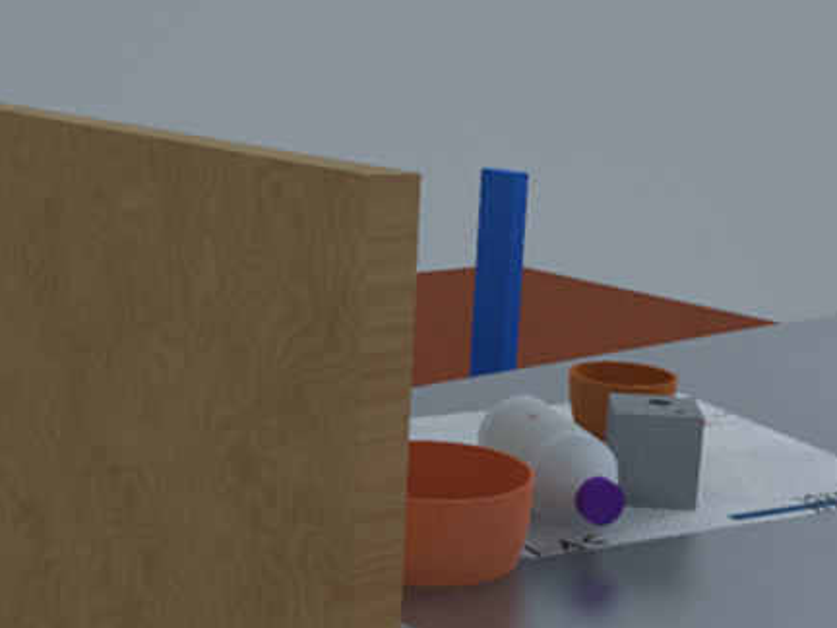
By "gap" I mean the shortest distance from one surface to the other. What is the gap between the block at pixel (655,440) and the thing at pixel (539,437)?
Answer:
0.01 meters.
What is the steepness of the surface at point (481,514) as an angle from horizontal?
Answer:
89°.
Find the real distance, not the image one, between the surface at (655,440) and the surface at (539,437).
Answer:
0.09 meters.
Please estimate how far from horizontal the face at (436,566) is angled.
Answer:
79°.
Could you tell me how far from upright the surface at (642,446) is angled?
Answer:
0°.
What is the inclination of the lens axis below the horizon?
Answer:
11°.
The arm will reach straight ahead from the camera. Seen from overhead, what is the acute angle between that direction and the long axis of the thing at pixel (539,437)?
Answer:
18°.
